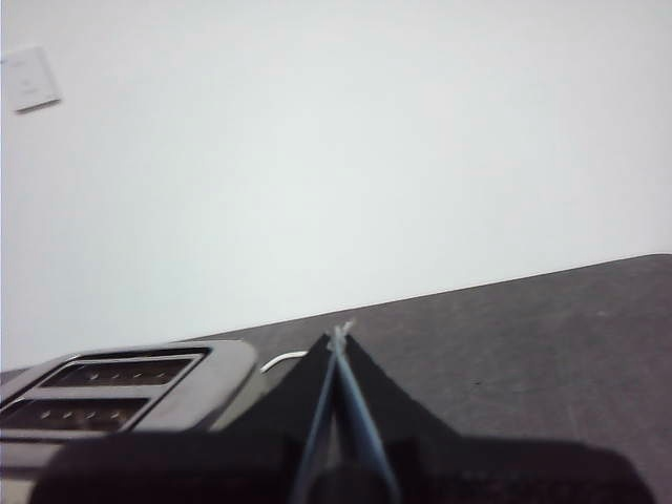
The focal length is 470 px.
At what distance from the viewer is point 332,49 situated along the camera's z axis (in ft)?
2.34

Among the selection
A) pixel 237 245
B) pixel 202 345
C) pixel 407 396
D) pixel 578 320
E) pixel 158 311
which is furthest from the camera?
pixel 158 311

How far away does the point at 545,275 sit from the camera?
0.79 metres

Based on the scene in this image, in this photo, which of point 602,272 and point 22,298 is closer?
point 602,272

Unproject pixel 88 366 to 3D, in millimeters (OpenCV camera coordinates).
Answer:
(-226, 103, 420)

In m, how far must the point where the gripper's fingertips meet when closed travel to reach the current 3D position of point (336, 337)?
0.007

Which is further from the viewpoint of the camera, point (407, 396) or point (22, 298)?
point (22, 298)

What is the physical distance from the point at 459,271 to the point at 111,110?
0.63 metres

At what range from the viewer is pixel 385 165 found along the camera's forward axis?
0.76 meters

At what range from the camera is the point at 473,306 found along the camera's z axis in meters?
0.75

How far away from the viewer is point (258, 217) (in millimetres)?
804

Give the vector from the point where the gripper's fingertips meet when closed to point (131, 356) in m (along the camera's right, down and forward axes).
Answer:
(-0.186, 0.067, 0.284)

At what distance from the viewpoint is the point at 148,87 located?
752 millimetres

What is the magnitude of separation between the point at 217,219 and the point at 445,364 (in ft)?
1.47

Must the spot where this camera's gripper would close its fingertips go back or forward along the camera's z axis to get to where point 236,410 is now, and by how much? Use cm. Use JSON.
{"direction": "forward", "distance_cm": 19.4}

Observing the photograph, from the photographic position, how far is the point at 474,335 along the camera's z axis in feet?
2.17

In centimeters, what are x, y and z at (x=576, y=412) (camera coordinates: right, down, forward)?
(23.3, 16.2, 47.6)

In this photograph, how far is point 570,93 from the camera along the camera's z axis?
70.2cm

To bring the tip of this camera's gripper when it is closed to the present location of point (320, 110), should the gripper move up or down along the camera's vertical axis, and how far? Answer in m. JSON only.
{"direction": "up", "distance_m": 0.245}

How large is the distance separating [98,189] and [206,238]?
0.646 ft

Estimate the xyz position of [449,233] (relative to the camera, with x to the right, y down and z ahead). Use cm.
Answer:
(17.5, -2.8, 78.5)

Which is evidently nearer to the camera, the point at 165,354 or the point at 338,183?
the point at 165,354

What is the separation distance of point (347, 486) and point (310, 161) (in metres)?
0.71

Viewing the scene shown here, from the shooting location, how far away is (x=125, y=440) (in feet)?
0.18

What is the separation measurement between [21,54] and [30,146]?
0.15 meters

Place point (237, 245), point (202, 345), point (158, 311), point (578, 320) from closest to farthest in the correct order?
1. point (202, 345)
2. point (578, 320)
3. point (237, 245)
4. point (158, 311)

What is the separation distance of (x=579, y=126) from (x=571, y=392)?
0.41 meters
